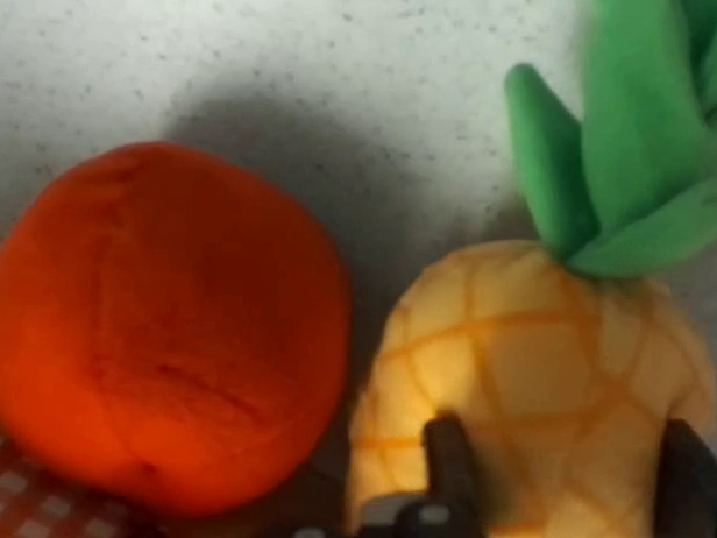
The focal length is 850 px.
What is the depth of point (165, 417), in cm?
16.4
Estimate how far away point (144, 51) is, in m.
0.203
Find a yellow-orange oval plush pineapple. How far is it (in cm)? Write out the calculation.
Position in the image: (534, 351)
Opposite edges: (366, 379), (654, 483)
Size in the image = sqrt((654 - 366)^2 + (483 - 379)^2) = 306 px
Real size: about 6.1 cm
Depth = focal length * real size / size in the image = 850 * 6.1 / 306 = 16.9 cm
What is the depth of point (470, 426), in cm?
15.9
